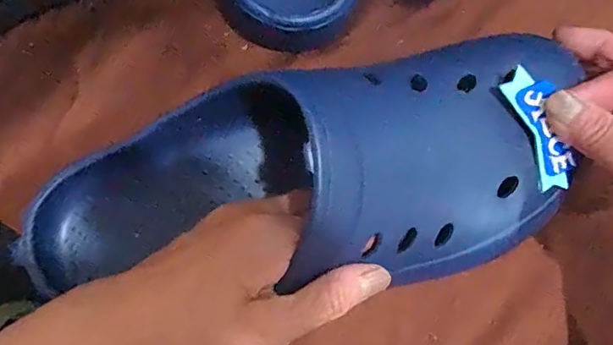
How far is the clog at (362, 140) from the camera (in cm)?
23.3
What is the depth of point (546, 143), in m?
0.237
